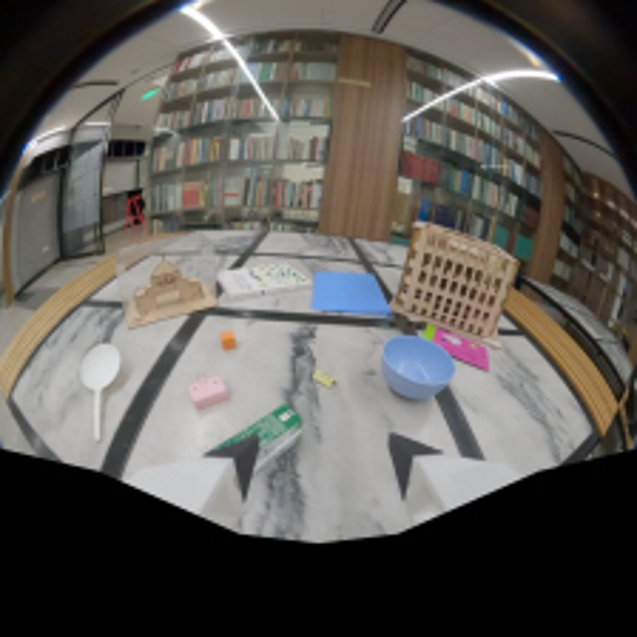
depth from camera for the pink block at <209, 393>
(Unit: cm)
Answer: The pink block at <209, 393> sits 37.1 cm from the camera.
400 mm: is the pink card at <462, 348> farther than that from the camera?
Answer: Yes.
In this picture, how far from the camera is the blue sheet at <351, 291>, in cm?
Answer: The blue sheet at <351, 291> appears at a camera distance of 82.7 cm.
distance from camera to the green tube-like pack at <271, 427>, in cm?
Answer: Looking through the camera, the green tube-like pack at <271, 427> is about 29.7 cm away.
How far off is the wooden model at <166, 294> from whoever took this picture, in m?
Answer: Measured from the camera, the wooden model at <166, 294> is 0.593 m away.
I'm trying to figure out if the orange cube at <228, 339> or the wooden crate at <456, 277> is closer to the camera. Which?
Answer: Of the orange cube at <228, 339> and the wooden crate at <456, 277>, nearest the camera position is the orange cube.
